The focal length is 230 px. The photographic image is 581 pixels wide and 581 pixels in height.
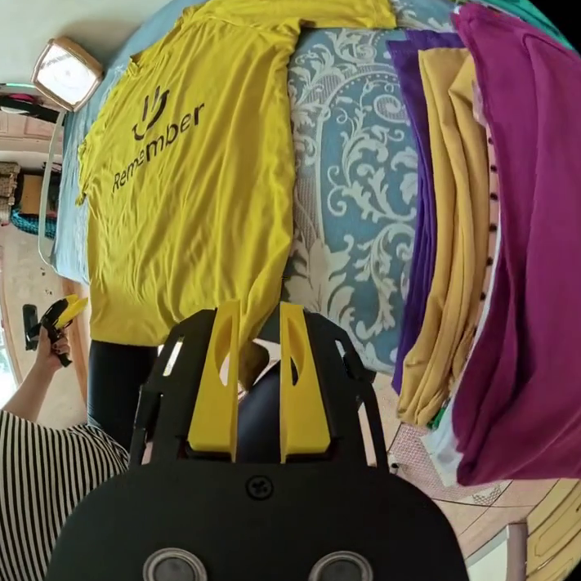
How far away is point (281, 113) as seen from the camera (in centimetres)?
22.0

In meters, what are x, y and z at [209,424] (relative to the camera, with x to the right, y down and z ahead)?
(-0.023, 0.039, 0.057)

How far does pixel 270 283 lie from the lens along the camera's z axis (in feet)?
0.722

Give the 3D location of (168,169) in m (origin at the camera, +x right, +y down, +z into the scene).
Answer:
(-0.190, -0.202, 0.312)

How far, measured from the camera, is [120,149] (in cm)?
40.1

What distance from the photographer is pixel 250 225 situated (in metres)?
0.244

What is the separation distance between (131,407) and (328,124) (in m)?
0.628

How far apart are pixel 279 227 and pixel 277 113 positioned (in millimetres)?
140

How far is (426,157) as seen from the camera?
0.156 metres

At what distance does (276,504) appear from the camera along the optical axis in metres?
0.037

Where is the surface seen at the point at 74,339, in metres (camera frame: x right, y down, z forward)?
(-3.214, 0.667, 2.400)

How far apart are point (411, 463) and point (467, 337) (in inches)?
37.69

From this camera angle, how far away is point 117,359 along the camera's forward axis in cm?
40.7

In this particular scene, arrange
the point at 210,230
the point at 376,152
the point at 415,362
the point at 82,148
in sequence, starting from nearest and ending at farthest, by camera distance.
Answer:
the point at 415,362 < the point at 376,152 < the point at 210,230 < the point at 82,148

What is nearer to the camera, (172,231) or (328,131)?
(328,131)

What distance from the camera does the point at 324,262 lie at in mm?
217

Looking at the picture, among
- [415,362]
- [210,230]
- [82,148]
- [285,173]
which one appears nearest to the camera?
[415,362]

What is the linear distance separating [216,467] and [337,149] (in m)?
0.254

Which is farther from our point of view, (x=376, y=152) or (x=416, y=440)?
(x=416, y=440)

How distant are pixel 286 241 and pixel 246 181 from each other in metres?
0.093

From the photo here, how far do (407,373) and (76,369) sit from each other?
425.3cm

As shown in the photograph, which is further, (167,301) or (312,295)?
(167,301)

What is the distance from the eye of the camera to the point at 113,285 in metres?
0.414
